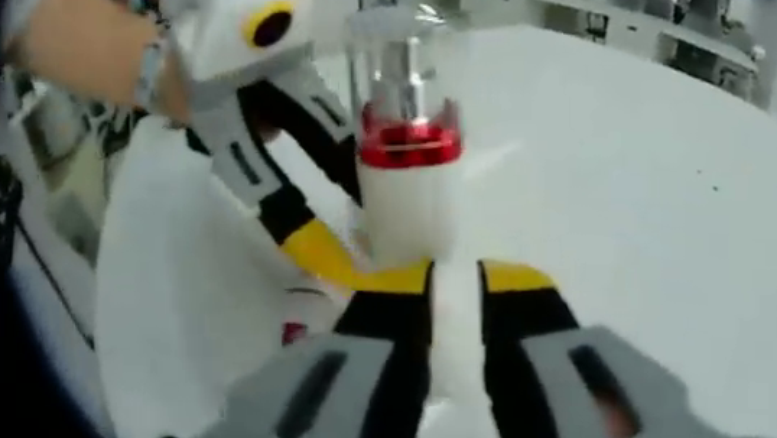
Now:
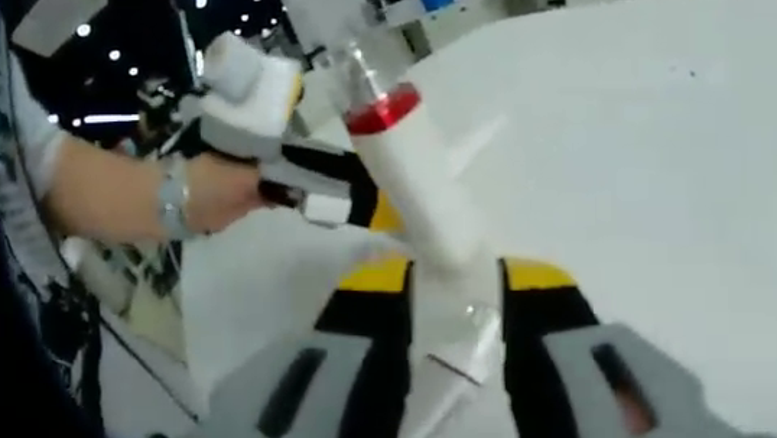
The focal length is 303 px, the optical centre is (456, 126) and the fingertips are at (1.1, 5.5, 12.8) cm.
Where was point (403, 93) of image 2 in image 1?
[448, 117]
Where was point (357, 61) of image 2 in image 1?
[408, 53]
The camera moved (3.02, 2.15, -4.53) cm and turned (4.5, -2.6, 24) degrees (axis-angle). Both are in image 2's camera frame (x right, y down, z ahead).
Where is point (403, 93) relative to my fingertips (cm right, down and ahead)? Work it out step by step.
In image 1: (448, 117)
Lens distortion: small
Corrected for the turn = (448, 117) rotated by (-4.5, 2.6, -24) degrees = (463, 141)
Disparity in x = 463 - 403 = 60 px
Pixels from centre = 463 - 456 = 7 px
Depth = (focal length · move right - pixels from centre · move ahead) / disparity = (303 · 3.02 - 7 · (-4.53)) / 60 = (915.06 - (-31.71)) / 60 = 946.77 / 60 = 15.8 cm
Right of the camera = (x - centre x) · depth / focal length = (403 - 456) · 15.8 / 303 = -2.8 cm
Down from the camera = (y - centre y) · depth / focal length = (93 - 126) · 15.8 / 303 = -1.7 cm
Offset = (right, down, depth) - fingertips = (-2.8, -1.7, 15.8) - (1.1, 5.5, 12.8) = (-3.9, -7.2, 3.0) cm
Between the fingers? no
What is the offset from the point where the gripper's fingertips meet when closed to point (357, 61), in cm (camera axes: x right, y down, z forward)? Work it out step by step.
In image 1: (408, 53)
Lens distortion: too large to triangulate
Depth ≈ 14.9 cm
Right of the camera ≈ -5.2 cm
Down from the camera ≈ -3.4 cm
Offset = (right, down, depth) - fingertips = (-5.2, -3.4, 14.9) - (1.1, 5.5, 12.8) = (-6.3, -8.9, 2.1) cm
Between the fingers? no
